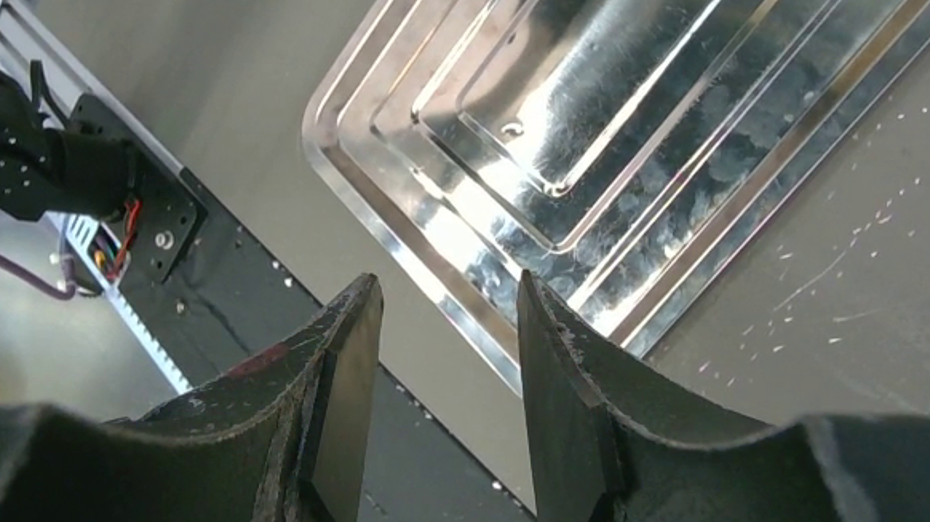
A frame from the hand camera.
fingers to the shiny silver metal tray at pixel (593, 120) forward along the tool axis - 0.163 m
TCP lateral offset to the shiny silver metal tray at pixel (593, 120) - right 0.071 m
